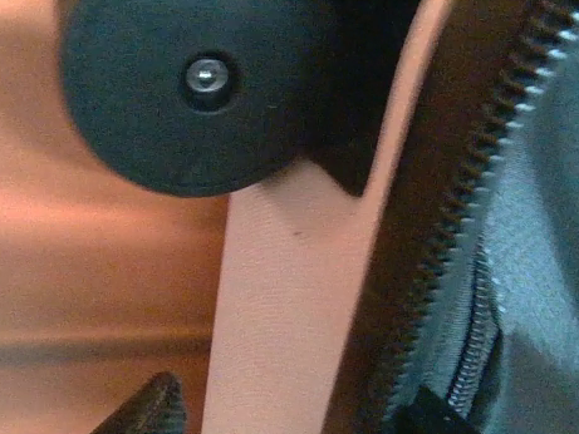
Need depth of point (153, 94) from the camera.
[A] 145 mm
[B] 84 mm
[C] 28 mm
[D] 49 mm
B

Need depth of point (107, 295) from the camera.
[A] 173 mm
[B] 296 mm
A

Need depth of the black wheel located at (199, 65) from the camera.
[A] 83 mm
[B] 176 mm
A

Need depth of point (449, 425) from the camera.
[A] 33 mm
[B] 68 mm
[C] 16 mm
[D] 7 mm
B

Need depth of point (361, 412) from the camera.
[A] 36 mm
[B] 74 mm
B

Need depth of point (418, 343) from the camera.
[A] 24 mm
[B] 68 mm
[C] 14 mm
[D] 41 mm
B

